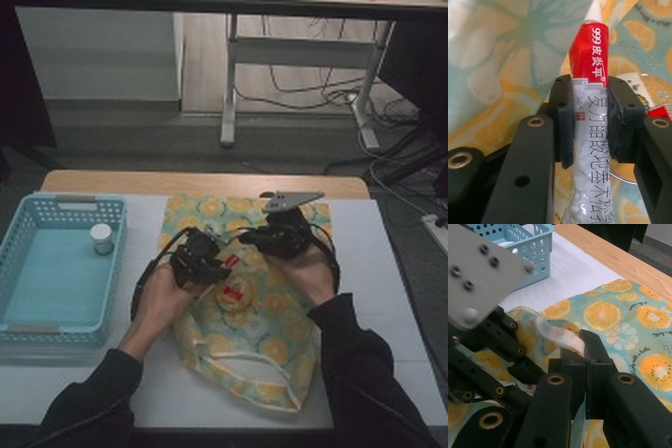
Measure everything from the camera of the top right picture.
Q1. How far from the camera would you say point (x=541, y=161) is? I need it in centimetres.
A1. 6.1 centimeters

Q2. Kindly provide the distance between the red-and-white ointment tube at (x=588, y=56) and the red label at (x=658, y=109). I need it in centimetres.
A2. 6.5 centimeters

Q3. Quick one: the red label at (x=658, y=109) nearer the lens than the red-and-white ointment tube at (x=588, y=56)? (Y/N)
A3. N

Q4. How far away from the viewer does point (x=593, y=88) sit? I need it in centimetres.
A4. 8.8 centimeters

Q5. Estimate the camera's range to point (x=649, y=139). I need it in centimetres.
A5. 7.2 centimeters

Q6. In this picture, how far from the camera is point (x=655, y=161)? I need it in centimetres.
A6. 6.6 centimeters

